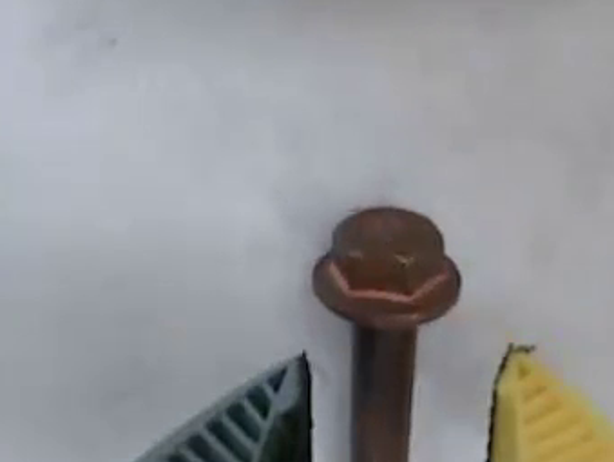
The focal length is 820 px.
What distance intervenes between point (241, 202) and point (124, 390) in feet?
0.131

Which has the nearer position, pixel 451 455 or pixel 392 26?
pixel 392 26

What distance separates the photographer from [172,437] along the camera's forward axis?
107mm

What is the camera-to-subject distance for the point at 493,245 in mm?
123

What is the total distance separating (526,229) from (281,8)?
0.048 metres

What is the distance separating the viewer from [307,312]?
13.0 cm

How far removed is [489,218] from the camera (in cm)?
12.2

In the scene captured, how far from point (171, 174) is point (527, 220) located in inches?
2.11

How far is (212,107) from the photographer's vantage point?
4.64 inches

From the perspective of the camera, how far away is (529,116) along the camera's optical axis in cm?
11.5

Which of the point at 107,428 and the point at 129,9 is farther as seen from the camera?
the point at 107,428

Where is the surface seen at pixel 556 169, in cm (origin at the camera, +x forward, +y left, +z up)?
(11.8, -3.7, 0.9)

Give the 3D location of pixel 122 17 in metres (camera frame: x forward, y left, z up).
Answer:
(0.114, 0.025, 0.029)

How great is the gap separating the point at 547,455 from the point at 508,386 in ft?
0.053

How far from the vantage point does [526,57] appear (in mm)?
112

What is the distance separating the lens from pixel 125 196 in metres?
0.124

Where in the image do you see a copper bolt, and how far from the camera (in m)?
[383, 370], 0.119 m
